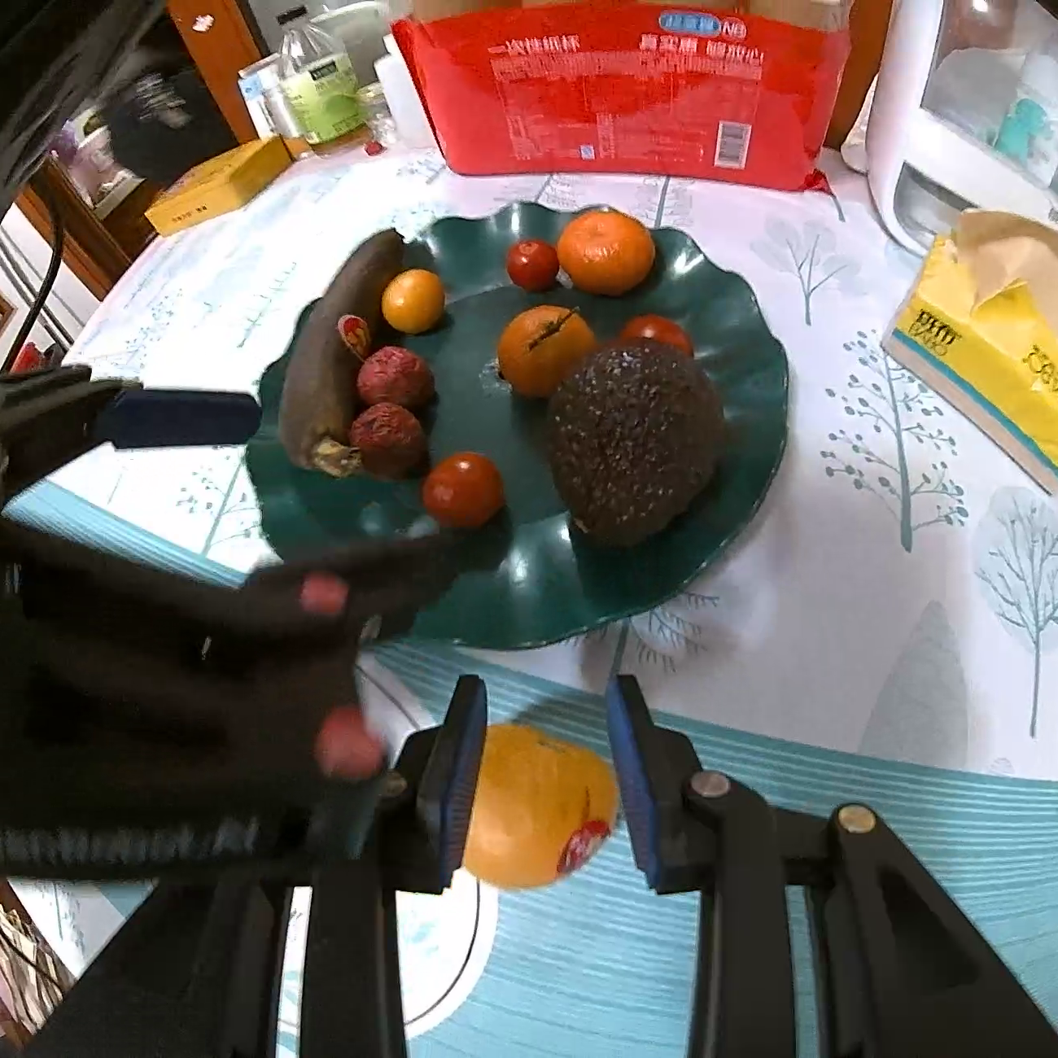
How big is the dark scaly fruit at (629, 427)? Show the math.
Real span ≈ 5.8 cm
Endpoints: (590, 354), (678, 516)
Span in the image = sqrt((678 - 590)^2 + (516 - 354)^2) = 184 px
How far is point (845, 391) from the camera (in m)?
0.199
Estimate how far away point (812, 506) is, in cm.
18.4
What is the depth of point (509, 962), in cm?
14.1
